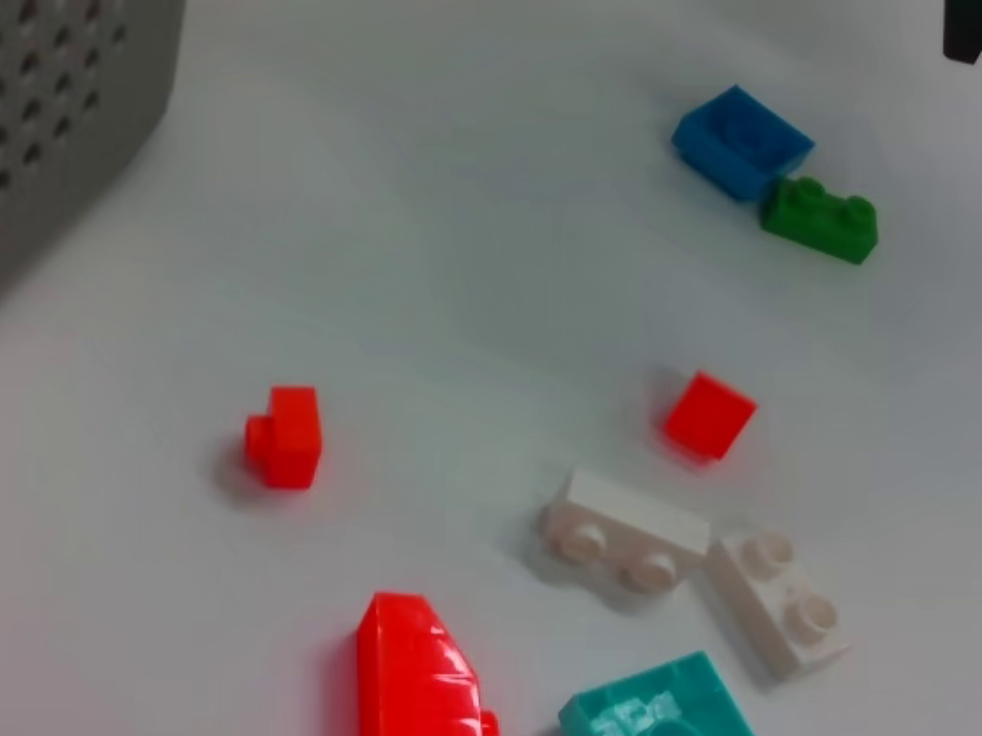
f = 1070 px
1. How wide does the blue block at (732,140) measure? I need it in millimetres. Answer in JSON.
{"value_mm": 32}
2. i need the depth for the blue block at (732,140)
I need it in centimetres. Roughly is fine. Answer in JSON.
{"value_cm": 33}
